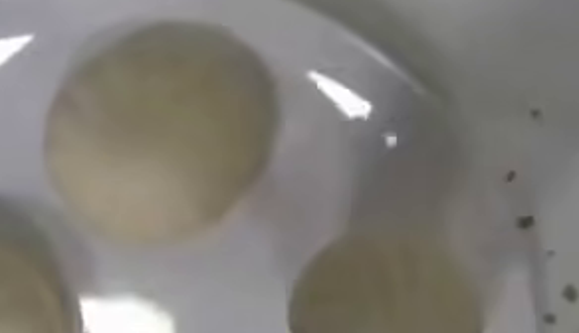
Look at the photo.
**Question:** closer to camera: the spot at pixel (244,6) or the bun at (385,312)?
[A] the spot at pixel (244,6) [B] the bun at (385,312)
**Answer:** [B] the bun at (385,312)

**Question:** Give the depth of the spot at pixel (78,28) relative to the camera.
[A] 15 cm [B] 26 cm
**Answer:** [B] 26 cm

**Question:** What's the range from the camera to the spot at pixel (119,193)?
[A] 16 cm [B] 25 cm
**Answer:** [B] 25 cm

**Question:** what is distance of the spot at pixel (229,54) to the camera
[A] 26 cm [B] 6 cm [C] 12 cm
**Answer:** [A] 26 cm

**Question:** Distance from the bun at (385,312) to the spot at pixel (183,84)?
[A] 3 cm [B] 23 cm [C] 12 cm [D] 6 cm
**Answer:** [C] 12 cm

